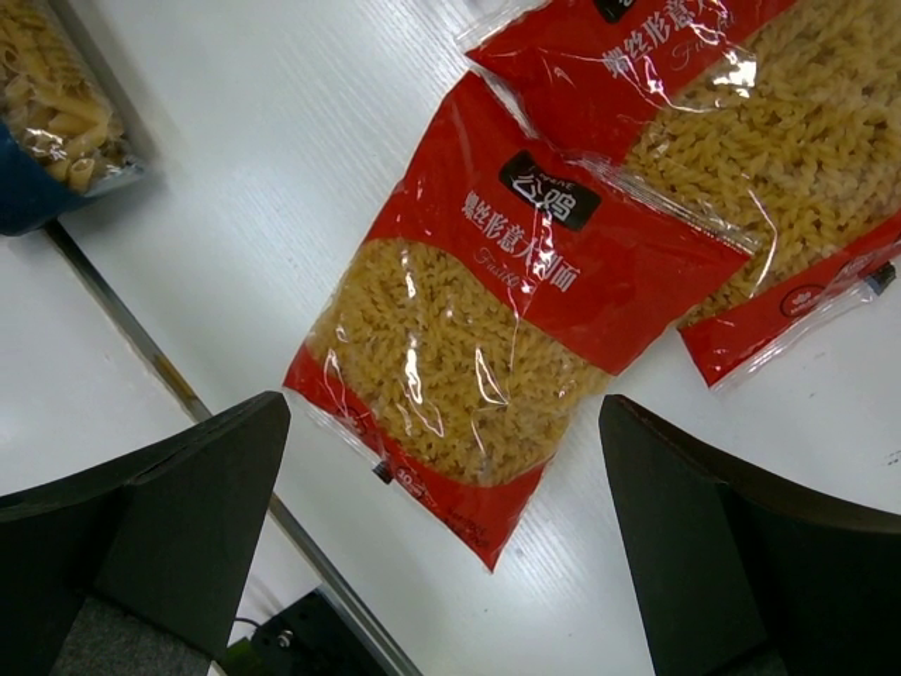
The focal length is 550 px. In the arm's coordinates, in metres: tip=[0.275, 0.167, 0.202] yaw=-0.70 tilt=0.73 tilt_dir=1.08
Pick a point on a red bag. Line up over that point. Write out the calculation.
Red bag: pixel (508, 280)
Where the gripper would land: (503, 328)
Error right in the picture: about 0.004 m
Error up in the picture: about 0.025 m
Picture right, in the arm's axes = (cos(yaw), sin(yaw)) = (cos(-0.70), sin(-0.70)) = (0.765, -0.644)
Picture up, in the arm's axes = (-sin(yaw), cos(yaw)) = (0.644, 0.765)
Move = error right * picture right + error up * picture up = 0.004 * (0.765, -0.644) + 0.025 * (0.644, 0.765) = (0.019, 0.017) m
New position = tip + move = (0.275, 0.167) + (0.019, 0.017) = (0.294, 0.184) m
Distance to move = sqrt(0.019^2 + 0.017^2) = 0.025 m
Lined up to begin with (within 0.02 m)? 0.025 >= 0.02, so no
